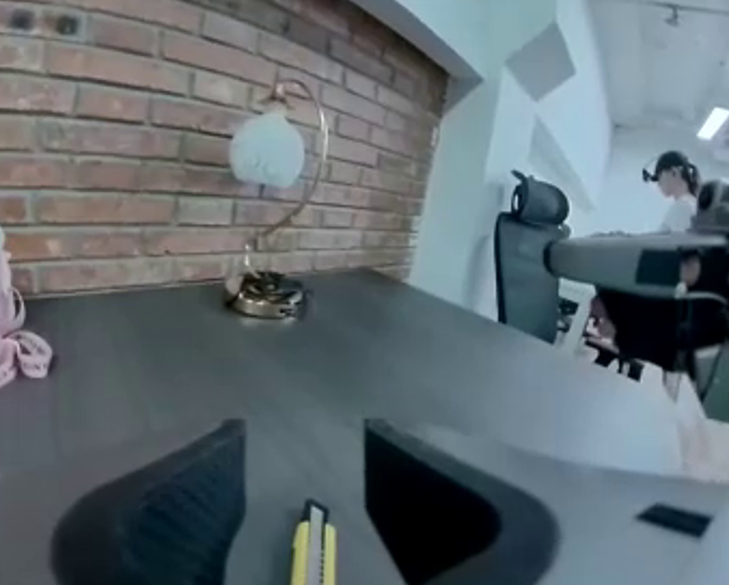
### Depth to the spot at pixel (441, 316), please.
28.0 in

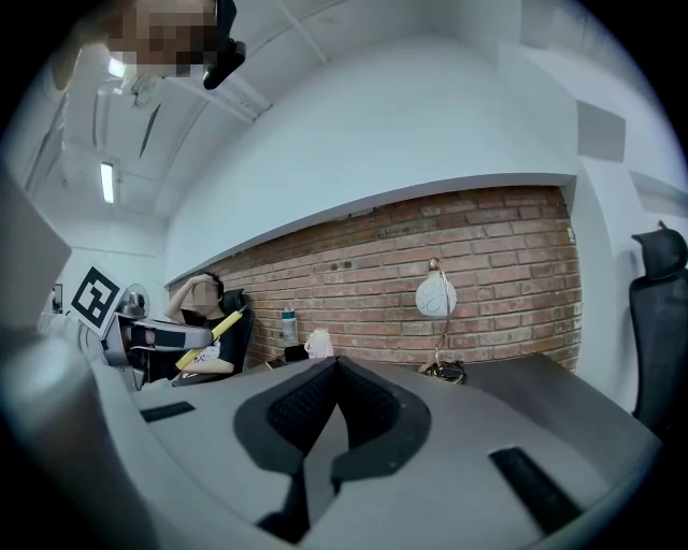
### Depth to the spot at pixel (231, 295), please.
35.7 in

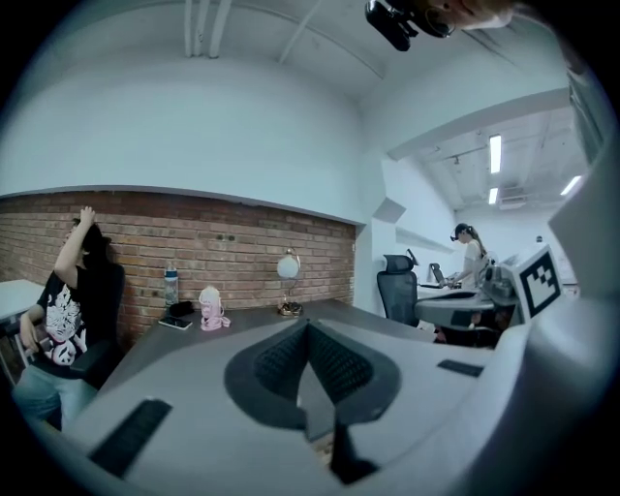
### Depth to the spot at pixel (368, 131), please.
51.3 in

